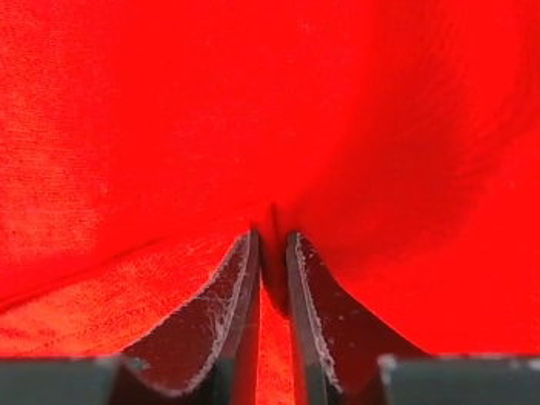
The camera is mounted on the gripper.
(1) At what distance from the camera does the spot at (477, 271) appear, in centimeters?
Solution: Approximately 14.3 cm.
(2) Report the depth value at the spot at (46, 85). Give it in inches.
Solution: The camera is 6.2 in from the spot at (46, 85).
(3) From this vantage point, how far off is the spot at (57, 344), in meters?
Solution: The spot at (57, 344) sits about 0.178 m away.
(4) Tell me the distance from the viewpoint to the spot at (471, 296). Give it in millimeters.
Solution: 145 mm, roughly.
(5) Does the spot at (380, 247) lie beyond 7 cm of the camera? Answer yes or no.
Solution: Yes.
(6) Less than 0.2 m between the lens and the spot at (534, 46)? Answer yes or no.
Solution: Yes.
